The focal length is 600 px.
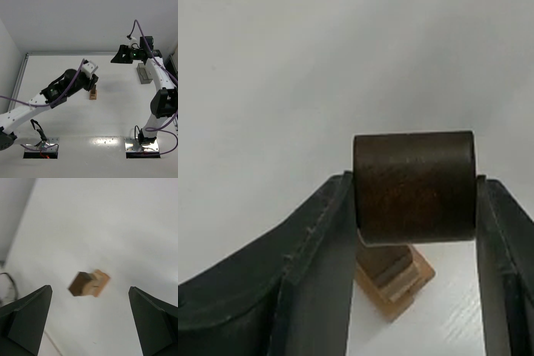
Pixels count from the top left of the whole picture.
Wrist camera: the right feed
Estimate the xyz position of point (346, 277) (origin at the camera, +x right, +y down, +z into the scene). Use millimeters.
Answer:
(-2, 20, 130)

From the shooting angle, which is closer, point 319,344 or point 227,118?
point 319,344

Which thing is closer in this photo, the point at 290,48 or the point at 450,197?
the point at 450,197

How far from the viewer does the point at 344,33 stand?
547 mm

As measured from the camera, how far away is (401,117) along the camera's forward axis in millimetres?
509

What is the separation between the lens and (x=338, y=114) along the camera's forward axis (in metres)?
0.520

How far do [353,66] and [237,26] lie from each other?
122 millimetres

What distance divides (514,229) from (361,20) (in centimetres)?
47.2

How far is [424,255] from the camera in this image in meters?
0.467

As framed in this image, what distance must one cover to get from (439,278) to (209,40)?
30.4 centimetres

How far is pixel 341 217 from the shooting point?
0.125m

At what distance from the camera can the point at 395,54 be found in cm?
53.1

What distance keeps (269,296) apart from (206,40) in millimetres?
526

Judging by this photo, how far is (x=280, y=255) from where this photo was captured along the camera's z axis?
0.097 metres

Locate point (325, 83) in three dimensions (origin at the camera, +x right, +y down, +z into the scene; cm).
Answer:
(-2.6, -8.3, 53.3)

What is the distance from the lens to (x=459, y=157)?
0.474ft

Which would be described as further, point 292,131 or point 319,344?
point 292,131
